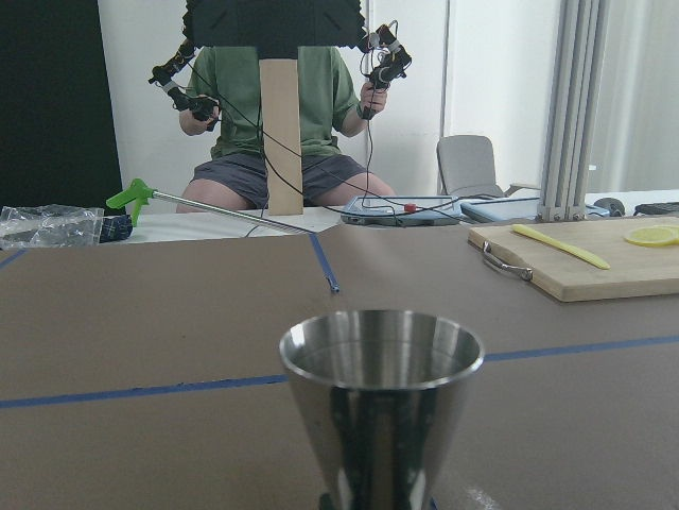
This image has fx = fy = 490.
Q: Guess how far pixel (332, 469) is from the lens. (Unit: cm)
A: Maybe 19.0 cm.
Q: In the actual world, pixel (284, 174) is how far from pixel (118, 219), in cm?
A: The distance is about 42.2 cm.
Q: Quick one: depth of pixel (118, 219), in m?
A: That's 1.123 m.
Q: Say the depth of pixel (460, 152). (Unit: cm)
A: Its depth is about 235.3 cm.
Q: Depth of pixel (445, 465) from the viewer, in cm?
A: That's 27.1 cm.
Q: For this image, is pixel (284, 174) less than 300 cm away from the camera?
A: Yes.
